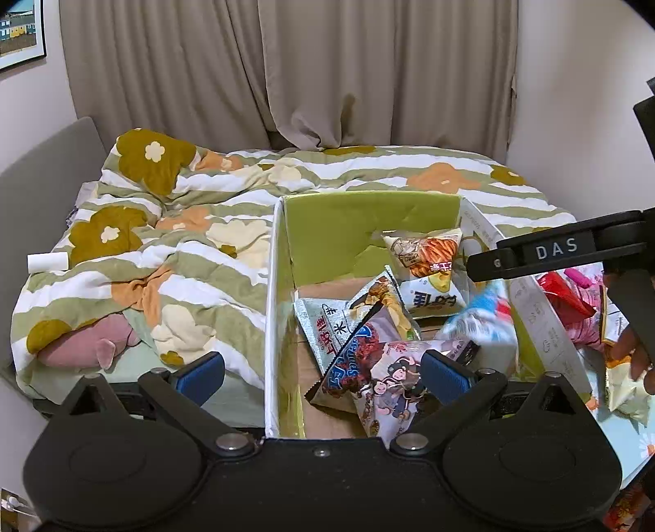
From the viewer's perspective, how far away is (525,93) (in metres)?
1.029

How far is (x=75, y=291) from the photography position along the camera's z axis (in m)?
0.523

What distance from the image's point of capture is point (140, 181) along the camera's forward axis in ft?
2.937

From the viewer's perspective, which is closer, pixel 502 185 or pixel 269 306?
pixel 269 306

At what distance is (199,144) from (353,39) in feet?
2.800

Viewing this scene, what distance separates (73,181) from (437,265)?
51.70 inches

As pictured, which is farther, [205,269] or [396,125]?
[396,125]

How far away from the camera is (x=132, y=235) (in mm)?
752

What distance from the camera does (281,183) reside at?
986mm

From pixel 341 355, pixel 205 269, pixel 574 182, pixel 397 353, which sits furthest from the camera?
pixel 574 182

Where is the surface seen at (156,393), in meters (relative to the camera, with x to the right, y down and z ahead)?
(-0.051, 0.033, 0.079)

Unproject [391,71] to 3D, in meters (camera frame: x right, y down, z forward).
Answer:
(0.305, -0.953, 1.092)

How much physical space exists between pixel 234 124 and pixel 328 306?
1254 millimetres

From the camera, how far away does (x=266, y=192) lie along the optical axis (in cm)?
95.4

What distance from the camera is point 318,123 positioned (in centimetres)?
121.4

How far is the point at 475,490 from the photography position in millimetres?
42

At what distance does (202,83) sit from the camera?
104.6cm

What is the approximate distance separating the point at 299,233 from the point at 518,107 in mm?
1526

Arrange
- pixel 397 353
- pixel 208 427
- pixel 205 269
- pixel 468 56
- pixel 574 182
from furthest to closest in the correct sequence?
1. pixel 468 56
2. pixel 574 182
3. pixel 205 269
4. pixel 397 353
5. pixel 208 427

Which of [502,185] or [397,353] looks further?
[502,185]

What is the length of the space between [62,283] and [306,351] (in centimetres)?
63.4

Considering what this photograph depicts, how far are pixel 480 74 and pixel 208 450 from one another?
1672mm

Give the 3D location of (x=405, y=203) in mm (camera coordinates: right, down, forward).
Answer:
(106, -104, 371)
